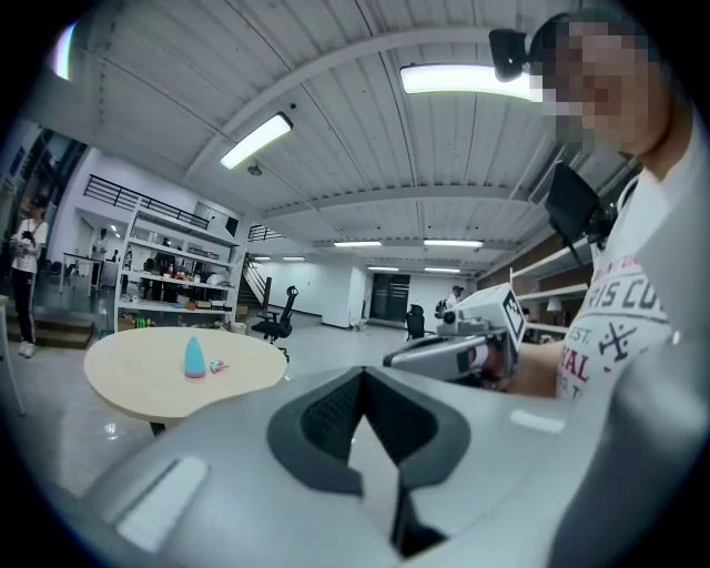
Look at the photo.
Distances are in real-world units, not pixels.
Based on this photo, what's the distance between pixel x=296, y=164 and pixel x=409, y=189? 1.71 metres
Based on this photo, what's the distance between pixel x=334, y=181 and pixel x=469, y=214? 2.49 metres
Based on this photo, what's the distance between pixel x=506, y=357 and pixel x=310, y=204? 3.21 metres
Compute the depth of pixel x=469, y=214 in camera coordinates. 2.66 metres
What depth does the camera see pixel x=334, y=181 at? 2.38 metres
